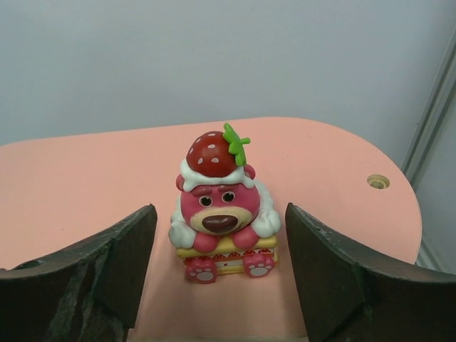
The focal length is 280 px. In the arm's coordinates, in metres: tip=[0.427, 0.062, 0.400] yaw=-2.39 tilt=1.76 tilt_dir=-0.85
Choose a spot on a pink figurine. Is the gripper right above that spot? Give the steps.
Pink figurine: pixel (225, 221)
Spot straight below the gripper: (221, 211)
Gap right in the picture ≈ 0.005 m
Gap up in the picture ≈ -0.025 m
Picture right, in the arm's axes = (cos(yaw), sin(yaw)) = (cos(-2.39), sin(-2.39)) = (-0.731, -0.683)
Picture up, in the arm's axes = (-sin(yaw), cos(yaw)) = (0.683, -0.731)
Move = gap right · picture right + gap up · picture up = 0.005 · (-0.731, -0.683) + (-0.025) · (0.683, -0.731) = (-0.021, 0.015) m
New position = tip + move = (0.427, 0.062) + (-0.021, 0.015) = (0.406, 0.077) m
Length of the move = √((-0.021)² + 0.015²) = 0.026 m
Lined up (within 0.02 m)? 0.026 ≥ 0.02, so no
